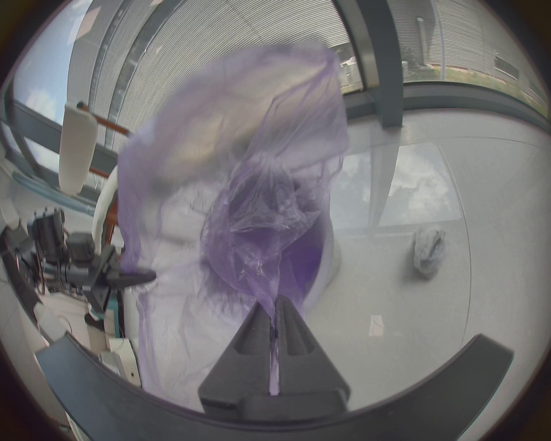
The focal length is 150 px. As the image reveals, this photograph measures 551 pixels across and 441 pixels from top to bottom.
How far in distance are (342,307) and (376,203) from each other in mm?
257

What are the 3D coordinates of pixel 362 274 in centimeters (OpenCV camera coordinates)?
(19.8, 11.9, 29.2)

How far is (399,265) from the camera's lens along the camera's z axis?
0.252 metres

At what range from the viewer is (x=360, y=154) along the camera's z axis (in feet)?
1.182

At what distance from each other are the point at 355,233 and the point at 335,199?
0.104 m

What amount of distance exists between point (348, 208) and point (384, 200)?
0.092 m

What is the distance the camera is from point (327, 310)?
310 millimetres

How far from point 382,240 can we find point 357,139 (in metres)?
0.302

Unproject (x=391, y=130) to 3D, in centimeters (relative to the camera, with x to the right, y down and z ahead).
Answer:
(34.3, -26.4, 32.1)

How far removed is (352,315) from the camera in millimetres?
277

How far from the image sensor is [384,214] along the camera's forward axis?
0.967 ft

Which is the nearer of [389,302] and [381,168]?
[389,302]

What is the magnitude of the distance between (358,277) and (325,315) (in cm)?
12.0

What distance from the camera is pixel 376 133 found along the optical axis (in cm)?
34.6

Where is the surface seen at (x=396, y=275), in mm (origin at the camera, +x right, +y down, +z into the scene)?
(261, 116, 250)

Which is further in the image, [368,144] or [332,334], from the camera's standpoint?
[368,144]

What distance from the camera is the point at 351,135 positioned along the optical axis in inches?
15.48

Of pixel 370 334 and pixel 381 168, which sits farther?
pixel 381 168

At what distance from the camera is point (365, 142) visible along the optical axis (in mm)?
360

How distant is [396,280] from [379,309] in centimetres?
7.3

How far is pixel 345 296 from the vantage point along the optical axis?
29.9cm
